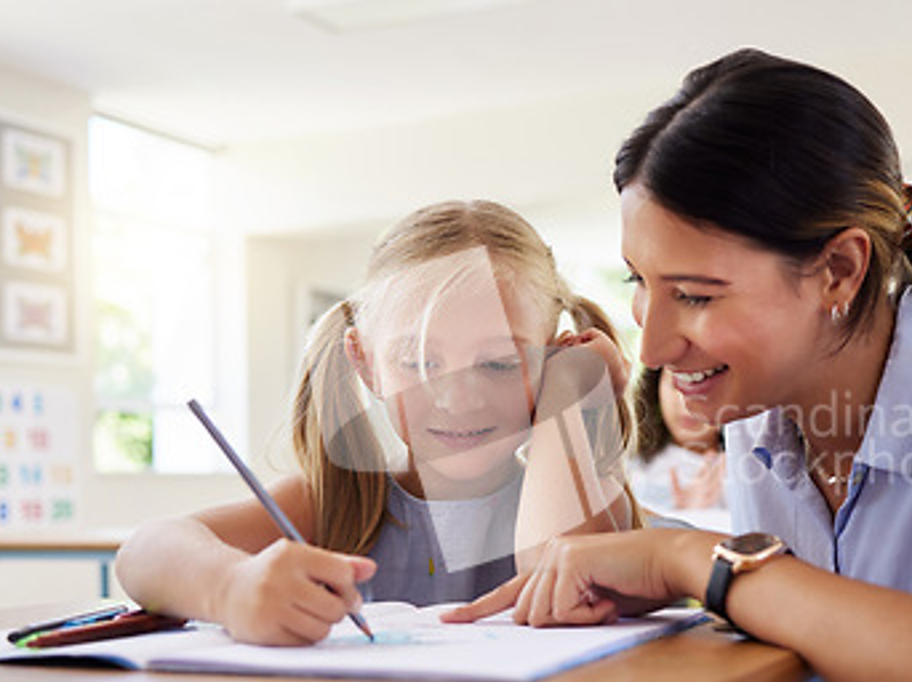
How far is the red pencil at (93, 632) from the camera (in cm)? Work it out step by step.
Edges: (21, 645), (185, 619)
Physical span across the line of sight ~ 11.6 cm
Span in pixels = sqrt((185 - 21)**2 + (645 - 619)**2) = 166 px
Focal length ~ 1250 px
Distance from the camera = focal length * physical span / span in pixels = 1250 * 11.6 / 166 = 87.3 cm
